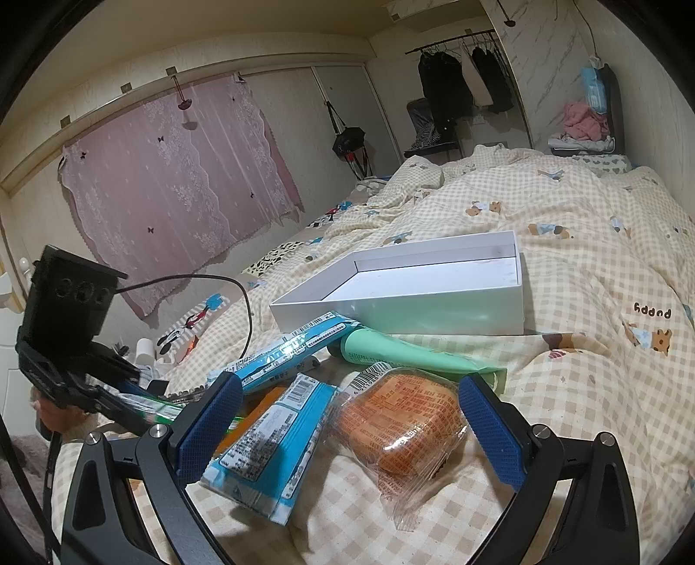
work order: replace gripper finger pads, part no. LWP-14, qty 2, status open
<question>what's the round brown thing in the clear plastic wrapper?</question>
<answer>a packaged bun or bread roll</answer>
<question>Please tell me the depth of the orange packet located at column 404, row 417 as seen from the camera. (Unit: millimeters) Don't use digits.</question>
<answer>One hundred eighteen millimetres.</answer>
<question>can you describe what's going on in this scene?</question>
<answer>it's a bedroom seen through a wide-angle camera, with gripper jaws along the bottom edge. an open box, some packaged items and a green tube-like thing are lying on a checked bedspread, and another black gripper device is held on the left. behind them there's a pink curtain and some clothes on a rail.</answer>
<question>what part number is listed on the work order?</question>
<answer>LWP-14</answer>
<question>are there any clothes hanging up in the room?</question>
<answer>yes, some clothes are hanging from a rail at the back.</answer>
